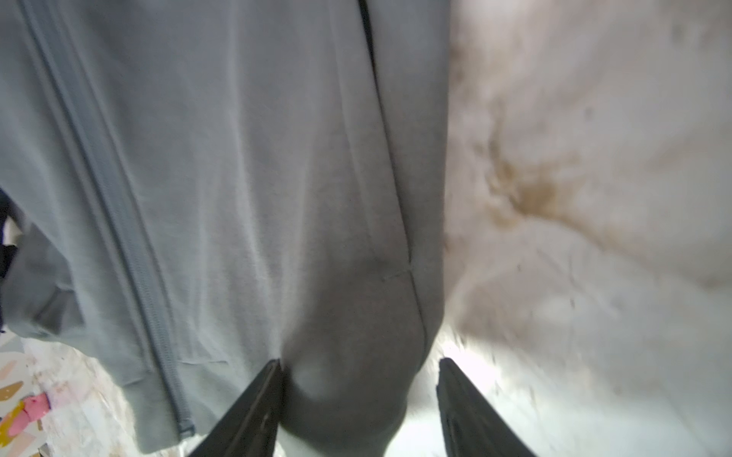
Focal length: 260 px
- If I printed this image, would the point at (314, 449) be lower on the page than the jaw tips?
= yep
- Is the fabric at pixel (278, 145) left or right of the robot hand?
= left
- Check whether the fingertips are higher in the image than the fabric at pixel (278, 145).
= nope
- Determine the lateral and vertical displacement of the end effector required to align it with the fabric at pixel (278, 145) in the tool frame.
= left by 3.6 centimeters / up by 6.6 centimeters
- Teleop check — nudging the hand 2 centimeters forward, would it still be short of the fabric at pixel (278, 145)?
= yep
